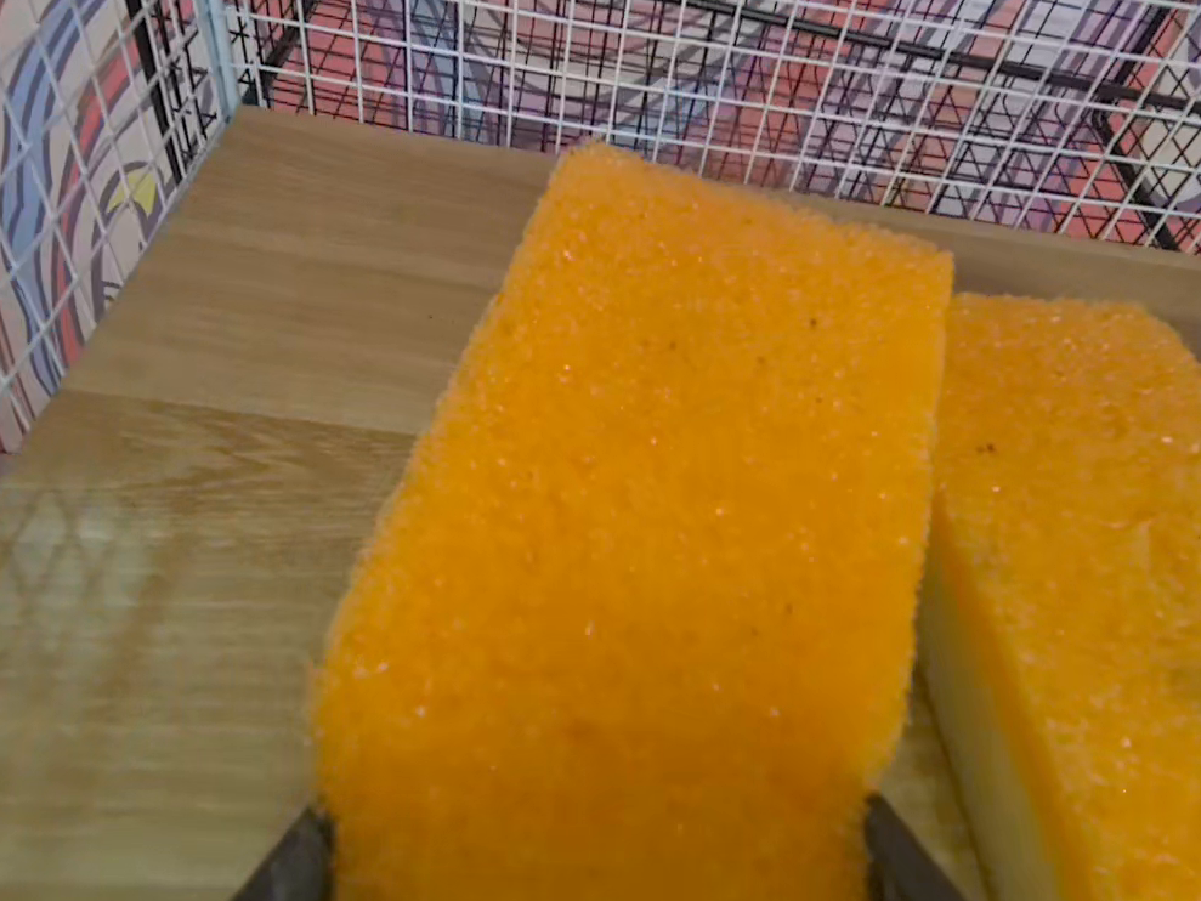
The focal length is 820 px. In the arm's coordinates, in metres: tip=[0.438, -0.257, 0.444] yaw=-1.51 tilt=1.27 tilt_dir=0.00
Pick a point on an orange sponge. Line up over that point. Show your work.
Orange sponge: at (632, 516)
Going straight down, the gripper lands at: (587, 846)
Gap right in the picture: about 0.002 m
Gap up in the picture: about 0.027 m
Picture right, in the arm's axes = (cos(yaw), sin(yaw)) = (cos(-1.51), sin(-1.51)) = (0.061, -0.998)
Picture up, in the arm's axes = (-sin(yaw), cos(yaw)) = (0.998, 0.061)
Move = gap right * picture right + gap up * picture up = 0.002 * (0.061, -0.998) + 0.027 * (0.998, 0.061) = (0.027, 0.000) m
Target = tip + move = (0.438, -0.257) + (0.027, 0.000) = (0.465, -0.257) m
Length of the move = sqrt(0.027^2 + 0.000^2) = 0.027 m
Already lined up (within 0.02 m)? 0.027 >= 0.02, so no
